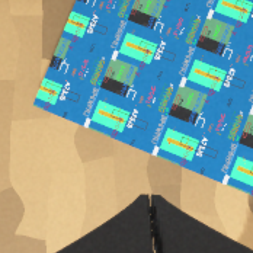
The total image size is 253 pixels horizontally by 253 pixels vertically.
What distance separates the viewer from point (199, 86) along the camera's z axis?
352 mm

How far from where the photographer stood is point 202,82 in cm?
35.2

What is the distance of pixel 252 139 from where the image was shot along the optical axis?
350 millimetres

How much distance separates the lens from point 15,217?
379mm

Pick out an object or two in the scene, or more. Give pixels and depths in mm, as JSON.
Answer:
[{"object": "book", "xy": [199, 72], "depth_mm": 352}]

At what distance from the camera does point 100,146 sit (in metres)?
0.373

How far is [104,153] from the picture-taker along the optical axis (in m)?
0.372

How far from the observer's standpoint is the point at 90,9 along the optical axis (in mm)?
358
